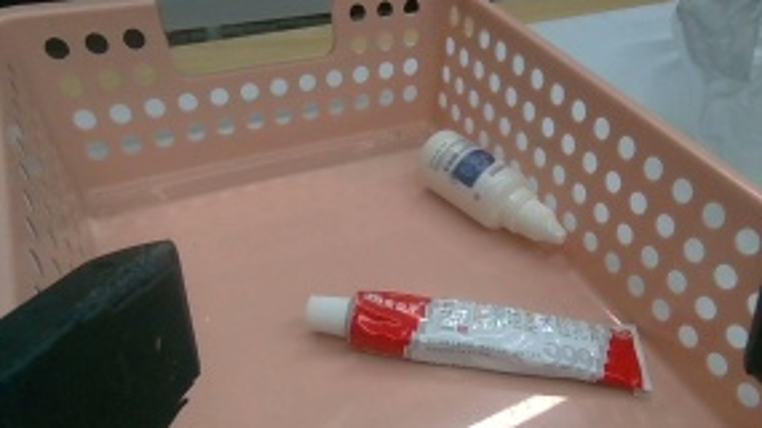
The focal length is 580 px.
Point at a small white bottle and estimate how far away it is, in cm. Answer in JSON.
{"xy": [474, 180], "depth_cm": 27.1}
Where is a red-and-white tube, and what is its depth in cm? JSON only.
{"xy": [397, 325], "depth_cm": 22.0}
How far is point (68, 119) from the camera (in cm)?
25.2
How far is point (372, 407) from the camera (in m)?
0.211
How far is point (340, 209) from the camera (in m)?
0.289
